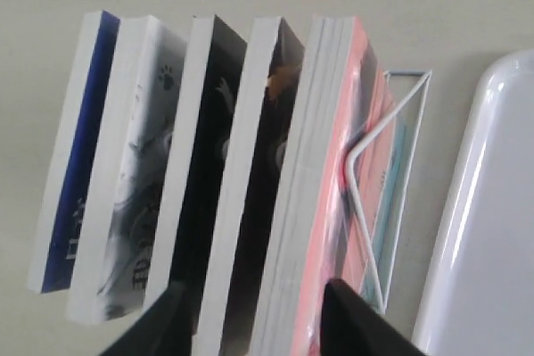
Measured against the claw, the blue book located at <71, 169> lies left.
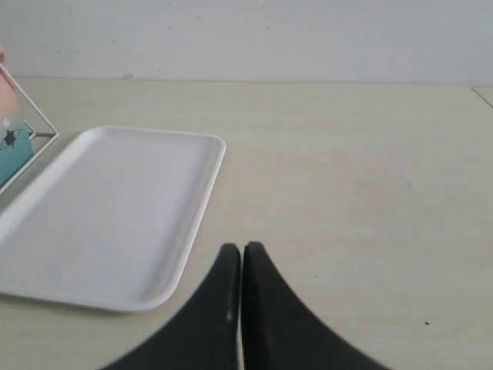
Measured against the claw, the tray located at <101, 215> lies left.
